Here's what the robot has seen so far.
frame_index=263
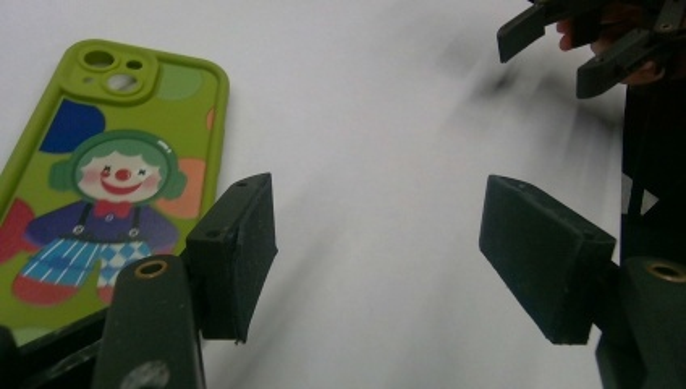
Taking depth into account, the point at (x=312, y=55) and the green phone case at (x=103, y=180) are 154 mm apart.
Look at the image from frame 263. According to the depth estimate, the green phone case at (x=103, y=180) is 142 mm from the camera.
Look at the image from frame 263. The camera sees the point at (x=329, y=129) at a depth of 211 mm.
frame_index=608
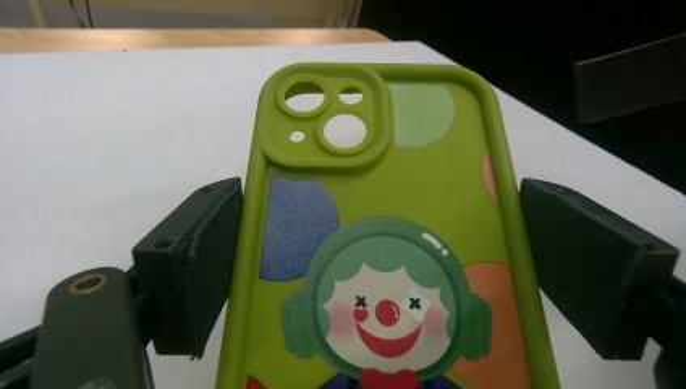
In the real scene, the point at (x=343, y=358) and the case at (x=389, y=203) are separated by 37 mm, point to point.
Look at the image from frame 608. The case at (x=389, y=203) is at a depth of 88 mm.
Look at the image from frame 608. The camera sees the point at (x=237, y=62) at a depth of 338 mm.
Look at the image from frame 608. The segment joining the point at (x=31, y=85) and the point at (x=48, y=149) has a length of 77 mm.
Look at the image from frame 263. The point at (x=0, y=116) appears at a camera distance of 154 mm.
